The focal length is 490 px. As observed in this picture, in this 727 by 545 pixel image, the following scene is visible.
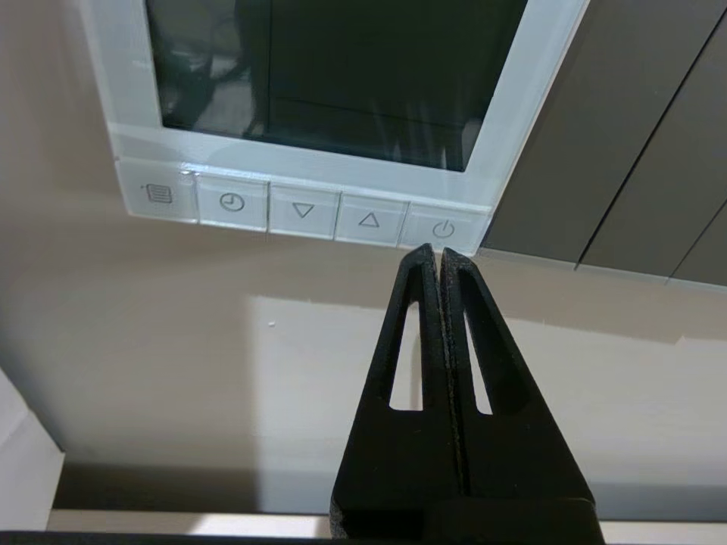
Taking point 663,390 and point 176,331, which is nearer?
point 176,331

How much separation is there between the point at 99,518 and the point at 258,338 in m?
0.124

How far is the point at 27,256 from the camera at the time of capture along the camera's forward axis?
0.151 metres

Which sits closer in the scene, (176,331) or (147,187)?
(147,187)

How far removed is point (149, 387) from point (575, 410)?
18.7 cm

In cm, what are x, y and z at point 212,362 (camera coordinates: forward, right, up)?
(19.1, -5.7, -3.5)

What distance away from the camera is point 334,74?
0.095 metres

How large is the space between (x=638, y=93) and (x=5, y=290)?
0.612 feet

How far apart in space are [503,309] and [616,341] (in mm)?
53

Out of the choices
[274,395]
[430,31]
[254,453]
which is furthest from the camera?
[254,453]

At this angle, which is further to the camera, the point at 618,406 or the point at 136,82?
the point at 618,406

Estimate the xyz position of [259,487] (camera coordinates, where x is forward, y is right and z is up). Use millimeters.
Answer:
(280, -58, -122)

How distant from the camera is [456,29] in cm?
8.9

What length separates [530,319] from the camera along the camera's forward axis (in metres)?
0.172

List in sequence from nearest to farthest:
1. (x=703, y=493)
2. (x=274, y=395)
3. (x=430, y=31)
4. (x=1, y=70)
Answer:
(x=430, y=31) < (x=1, y=70) < (x=274, y=395) < (x=703, y=493)

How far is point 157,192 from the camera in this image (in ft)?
0.371

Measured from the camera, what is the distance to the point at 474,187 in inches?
4.40

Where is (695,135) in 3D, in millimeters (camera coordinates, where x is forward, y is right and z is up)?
(104, 74, 31)

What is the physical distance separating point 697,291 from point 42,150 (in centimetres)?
20.0

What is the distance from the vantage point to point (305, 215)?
11.8 cm

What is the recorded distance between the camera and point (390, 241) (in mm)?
123

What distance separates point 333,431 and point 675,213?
0.172m

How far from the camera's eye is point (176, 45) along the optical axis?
0.092 metres
